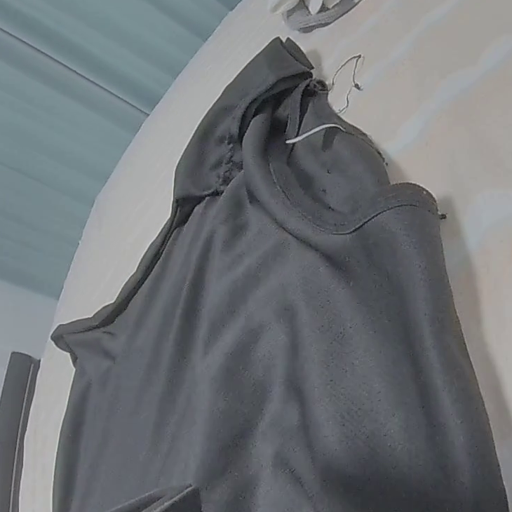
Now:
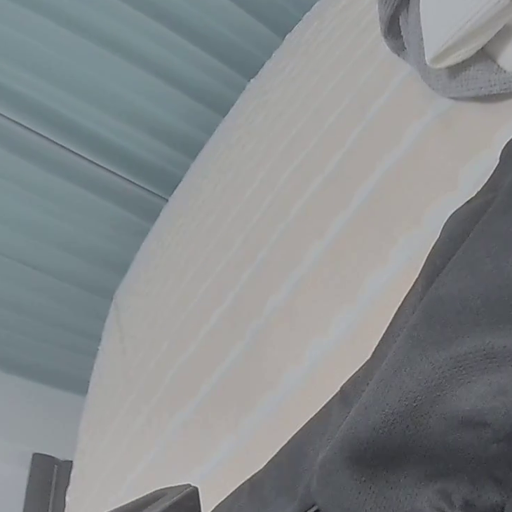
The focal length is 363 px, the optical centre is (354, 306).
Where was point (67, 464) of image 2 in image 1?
[38, 363]
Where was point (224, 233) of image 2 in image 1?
[180, 125]
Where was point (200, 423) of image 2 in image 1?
[142, 235]
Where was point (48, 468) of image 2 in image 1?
[24, 369]
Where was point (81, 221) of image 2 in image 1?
[70, 131]
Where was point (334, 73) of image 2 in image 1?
[267, 13]
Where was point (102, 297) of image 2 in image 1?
[84, 204]
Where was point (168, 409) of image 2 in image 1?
[126, 241]
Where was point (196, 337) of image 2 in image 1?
[150, 191]
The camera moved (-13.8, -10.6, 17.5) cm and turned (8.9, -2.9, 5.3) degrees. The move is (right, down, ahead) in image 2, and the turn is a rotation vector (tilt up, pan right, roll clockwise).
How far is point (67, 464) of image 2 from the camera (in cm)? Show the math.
Same point in image 1: (38, 363)
Lens distortion: too large to triangulate
Estimated depth ≈ 174.5 cm
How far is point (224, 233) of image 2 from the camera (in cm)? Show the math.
Same point in image 1: (180, 125)
Lens distortion: too large to triangulate
Estimated depth ≈ 46.4 cm
